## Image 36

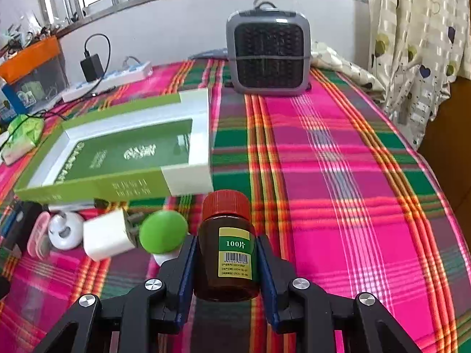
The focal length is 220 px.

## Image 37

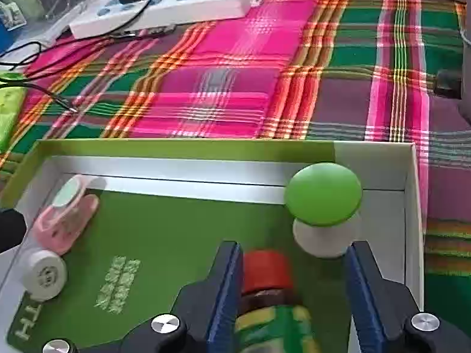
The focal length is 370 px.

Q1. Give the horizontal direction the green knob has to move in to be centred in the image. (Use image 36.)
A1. right

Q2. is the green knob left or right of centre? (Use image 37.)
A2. right

